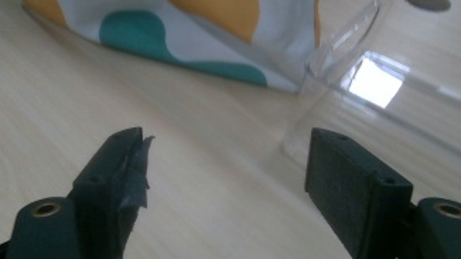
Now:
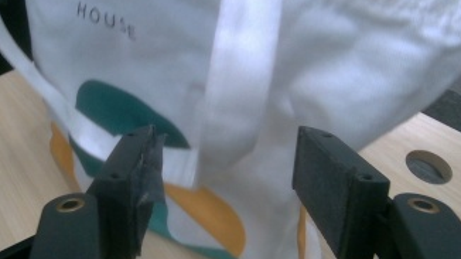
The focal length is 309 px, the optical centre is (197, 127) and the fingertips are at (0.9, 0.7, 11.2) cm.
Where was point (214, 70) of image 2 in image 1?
out of view
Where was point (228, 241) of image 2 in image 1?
[238, 21]
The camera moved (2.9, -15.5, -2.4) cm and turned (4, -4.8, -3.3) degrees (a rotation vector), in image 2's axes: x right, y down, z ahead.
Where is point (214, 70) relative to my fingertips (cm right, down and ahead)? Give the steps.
Same point in image 1: out of view, so can't triangulate
Depth by eye ≈ 10.5 cm
Right of the camera = (x − centre x) × depth ÷ focal length = (214 − 197) × 10.5 ÷ 309 = 0.6 cm
Down from the camera = (y − centre y) × depth ÷ focal length = (70 − 127) × 10.5 ÷ 309 = -1.9 cm
From the fingertips = (right, down, depth) − fingertips = (0.6, -1.9, 10.5) − (0.9, 0.7, 11.2) = (-0.3, -2.6, -0.7) cm
If I closed now, would that point be between the fingertips? no
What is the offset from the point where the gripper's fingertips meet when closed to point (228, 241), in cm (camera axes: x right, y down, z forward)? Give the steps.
Same point in image 1: (238, 21)
Lens distortion: small
Corrected for the turn = (238, 21) rotated by (-4, 4.8, 3.3) degrees = (269, 46)
Shift in y = 46 − 241 = -195 px
Pixels from centre = 46 − 127 = -81 px
Depth = (focal length × move down − pixels from centre × move ahead) ÷ shift = (309 × (-15.5) − (-81) × (-2.4)) ÷ (-195) = (-4789.5 − 194.4) ÷ (-195) = -4983.9 ÷ (-195) = 25.6 cm
Right of the camera = (x − centre x) × depth ÷ focal length = (228 − 197) × 25.6 ÷ 309 = 2.6 cm
Down from the camera = (y − centre y) × depth ÷ focal length = (241 − 127) × 25.6 ÷ 309 = 9.4 cm
From the fingertips = (right, down, depth) − fingertips = (2.6, 9.4, 25.6) − (0.9, 0.7, 11.2) = (1.7, 8.7, 14.4) cm
If I closed now, would that point be between the fingertips? no
